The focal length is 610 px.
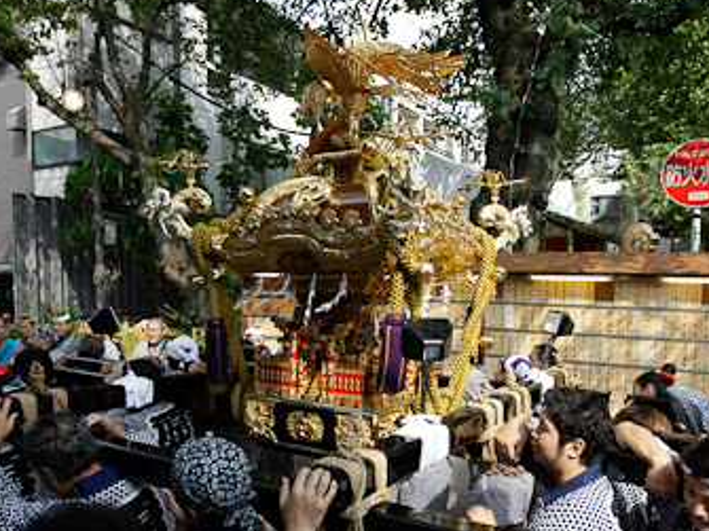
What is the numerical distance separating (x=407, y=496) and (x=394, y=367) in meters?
1.56

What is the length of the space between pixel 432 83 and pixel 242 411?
8.58 ft

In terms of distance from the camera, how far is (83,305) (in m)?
15.4

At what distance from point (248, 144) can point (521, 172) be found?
572cm

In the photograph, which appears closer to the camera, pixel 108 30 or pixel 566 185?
pixel 108 30

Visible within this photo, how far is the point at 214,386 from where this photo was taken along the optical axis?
4.45 meters

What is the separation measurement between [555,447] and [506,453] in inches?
37.7

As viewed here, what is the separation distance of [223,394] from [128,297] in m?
12.3

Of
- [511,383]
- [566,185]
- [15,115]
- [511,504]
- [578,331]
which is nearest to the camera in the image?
[511,504]

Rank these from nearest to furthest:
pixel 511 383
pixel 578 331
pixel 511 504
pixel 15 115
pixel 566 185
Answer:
pixel 511 504 < pixel 511 383 < pixel 578 331 < pixel 15 115 < pixel 566 185

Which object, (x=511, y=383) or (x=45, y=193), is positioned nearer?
(x=511, y=383)

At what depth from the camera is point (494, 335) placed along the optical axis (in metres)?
9.04

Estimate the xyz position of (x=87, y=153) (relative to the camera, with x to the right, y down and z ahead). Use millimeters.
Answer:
(-6480, -2672, 15062)

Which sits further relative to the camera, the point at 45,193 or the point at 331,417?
the point at 45,193

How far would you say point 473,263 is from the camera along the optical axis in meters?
4.75

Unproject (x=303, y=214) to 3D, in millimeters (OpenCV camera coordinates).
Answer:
(-311, -300, 3778)

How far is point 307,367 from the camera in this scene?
418 cm

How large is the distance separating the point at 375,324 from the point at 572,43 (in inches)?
280

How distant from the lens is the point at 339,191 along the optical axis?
13.2 ft

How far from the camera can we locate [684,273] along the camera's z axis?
759 centimetres

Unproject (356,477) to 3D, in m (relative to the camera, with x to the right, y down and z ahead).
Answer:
(0.01, 0.76, 2.09)

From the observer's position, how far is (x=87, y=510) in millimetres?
1350

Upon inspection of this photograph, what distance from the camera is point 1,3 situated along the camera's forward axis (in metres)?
9.97
